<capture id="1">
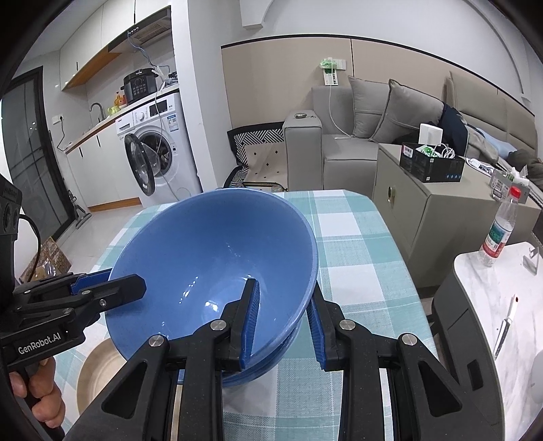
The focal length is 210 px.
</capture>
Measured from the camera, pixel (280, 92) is 1.37m away.
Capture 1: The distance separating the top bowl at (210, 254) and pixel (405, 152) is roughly 0.56m.
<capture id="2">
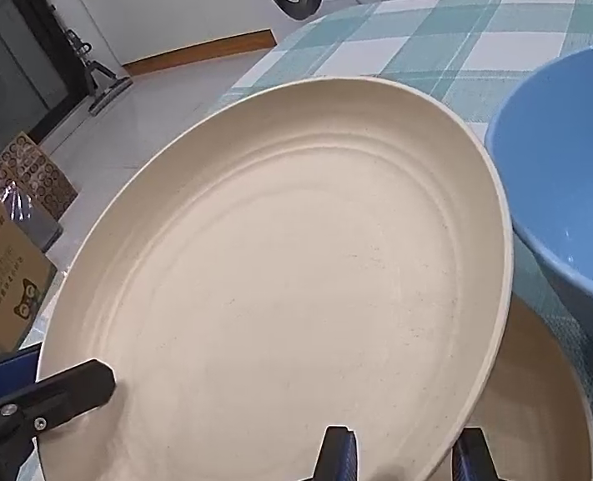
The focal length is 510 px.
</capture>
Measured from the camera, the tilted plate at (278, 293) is 0.18m away.
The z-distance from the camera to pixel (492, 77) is 0.36m.
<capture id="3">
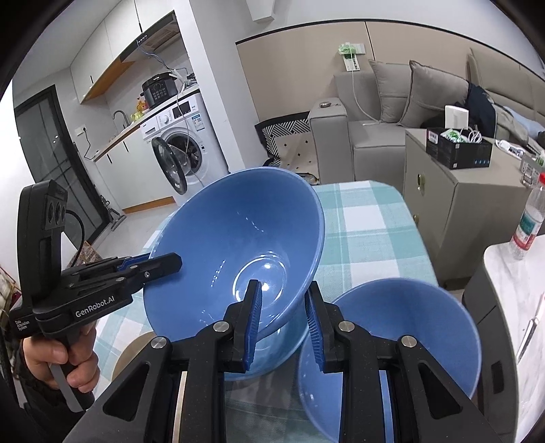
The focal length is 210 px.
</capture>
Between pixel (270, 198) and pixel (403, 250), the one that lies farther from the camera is pixel (403, 250).
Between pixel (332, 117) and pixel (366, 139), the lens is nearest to pixel (332, 117).
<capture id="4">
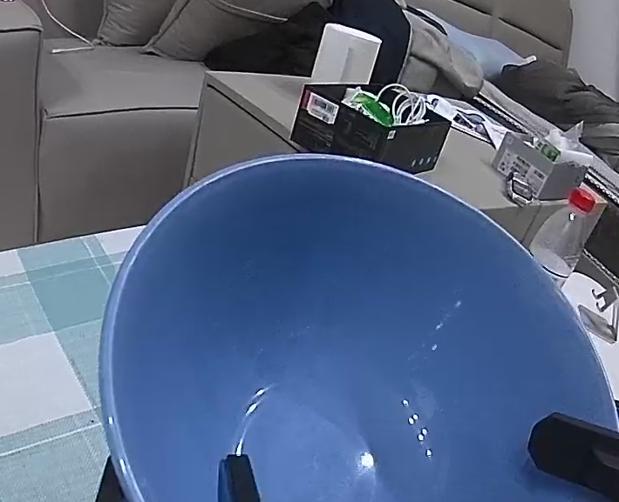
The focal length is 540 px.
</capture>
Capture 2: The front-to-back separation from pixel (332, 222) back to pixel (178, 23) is 1.90m.
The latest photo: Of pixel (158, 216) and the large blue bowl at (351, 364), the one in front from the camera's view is pixel (158, 216).
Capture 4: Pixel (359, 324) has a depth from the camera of 0.21m.
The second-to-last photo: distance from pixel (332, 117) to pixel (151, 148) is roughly 1.41m
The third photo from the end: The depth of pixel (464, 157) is 0.15m.
